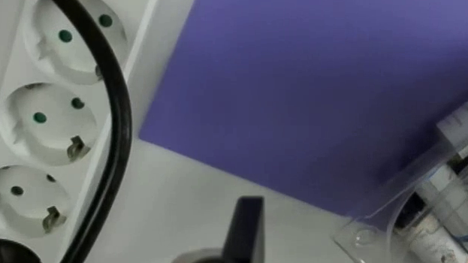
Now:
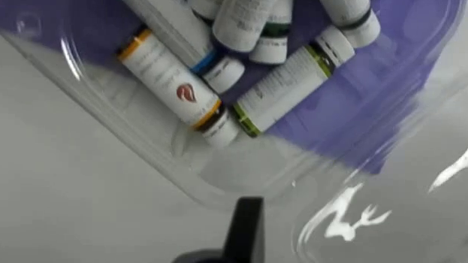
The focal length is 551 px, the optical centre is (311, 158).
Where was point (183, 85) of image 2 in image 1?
[448, 252]
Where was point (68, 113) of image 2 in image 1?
[329, 259]
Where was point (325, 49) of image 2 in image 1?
out of view
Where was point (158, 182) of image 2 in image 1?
out of view
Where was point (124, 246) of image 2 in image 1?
out of view
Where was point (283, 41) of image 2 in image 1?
out of view
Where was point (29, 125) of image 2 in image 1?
out of view
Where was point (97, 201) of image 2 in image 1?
out of view
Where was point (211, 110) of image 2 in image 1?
out of view
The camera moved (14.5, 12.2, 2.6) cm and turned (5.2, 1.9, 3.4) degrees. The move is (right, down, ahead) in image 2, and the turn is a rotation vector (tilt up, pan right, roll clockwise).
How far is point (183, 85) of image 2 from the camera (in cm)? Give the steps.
In image 1: (448, 252)
Lens distortion: small
Without the rotation = (448, 252) rotated by (-5.2, -1.9, -3.4) degrees = (438, 296)
Parallax in x = 438 - 183 = 255 px
Pixels from centre = 438 - 311 = 127 px
Depth = (focal length * move right - pixels from centre * move ahead) / parallax = (551 * 14.5 - 127 * 2.6) / 255 = (7989.5 - 330.2) / 255 = 7659.3 / 255 = 30.0 cm
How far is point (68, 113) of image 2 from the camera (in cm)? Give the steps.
In image 1: (329, 259)
Lens distortion: small
Without the rotation = (329, 259) rotated by (-5.2, -1.9, -3.4) degrees = (318, 311)
Parallax in x = 318 - 68 = 250 px
Pixels from centre = 318 - 311 = 7 px
Depth = (focal length * move right - pixels from centre * move ahead) / parallax = (551 * 14.5 - 7 * 2.6) / 250 = (7989.5 - 18.2) / 250 = 7971.3 / 250 = 31.9 cm
